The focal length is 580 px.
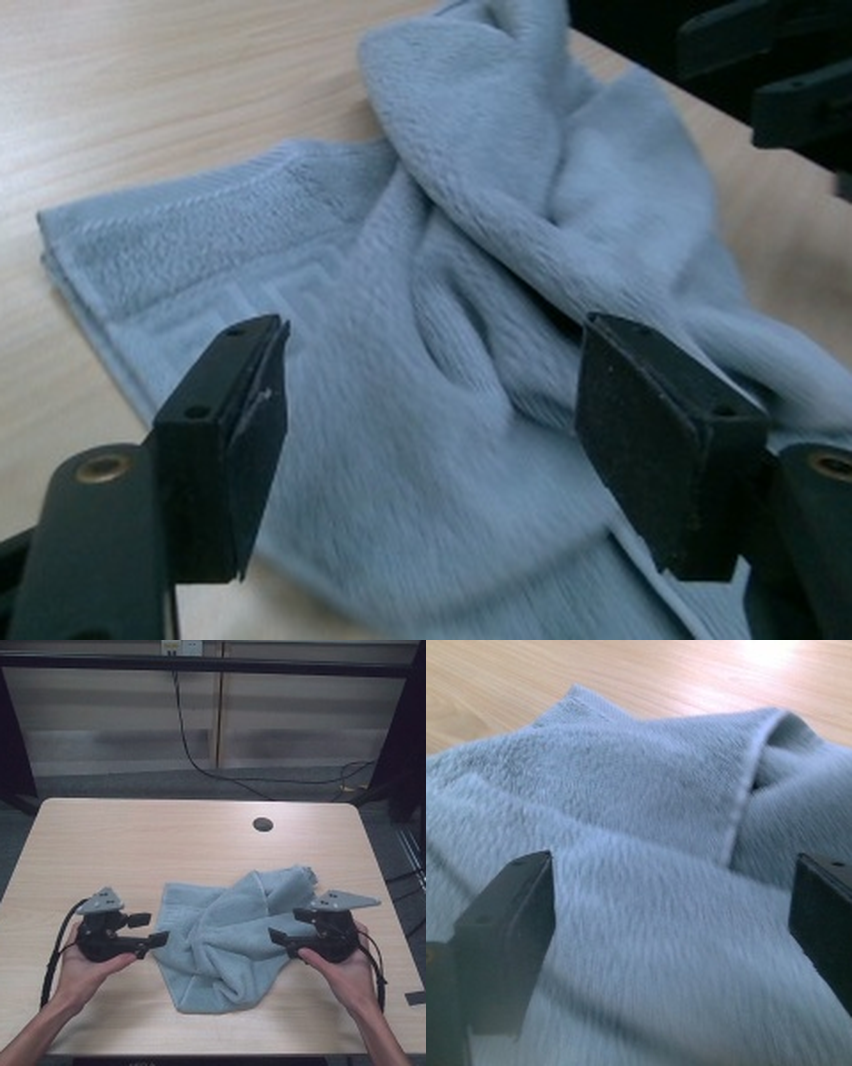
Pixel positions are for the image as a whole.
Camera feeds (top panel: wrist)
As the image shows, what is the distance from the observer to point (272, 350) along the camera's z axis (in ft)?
0.294

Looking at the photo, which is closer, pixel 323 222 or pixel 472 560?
pixel 472 560

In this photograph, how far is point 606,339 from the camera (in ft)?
0.301

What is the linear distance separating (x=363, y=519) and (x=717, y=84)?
0.498 metres

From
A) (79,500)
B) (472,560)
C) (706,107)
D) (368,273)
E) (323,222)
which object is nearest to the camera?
(79,500)

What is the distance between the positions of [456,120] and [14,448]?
7.58 inches

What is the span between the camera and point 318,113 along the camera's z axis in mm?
316

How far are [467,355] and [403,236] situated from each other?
0.154ft

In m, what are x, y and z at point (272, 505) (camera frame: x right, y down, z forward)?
(-0.038, 0.045, 0.139)

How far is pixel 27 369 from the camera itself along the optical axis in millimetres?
172

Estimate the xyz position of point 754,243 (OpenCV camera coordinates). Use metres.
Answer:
(0.196, -0.045, 0.361)

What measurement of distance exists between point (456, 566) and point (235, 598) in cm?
5.8

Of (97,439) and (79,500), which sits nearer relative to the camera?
(79,500)

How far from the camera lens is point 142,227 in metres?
0.210

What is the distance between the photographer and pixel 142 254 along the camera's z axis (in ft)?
0.671

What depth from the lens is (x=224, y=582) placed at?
70 millimetres

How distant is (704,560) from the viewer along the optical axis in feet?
0.248
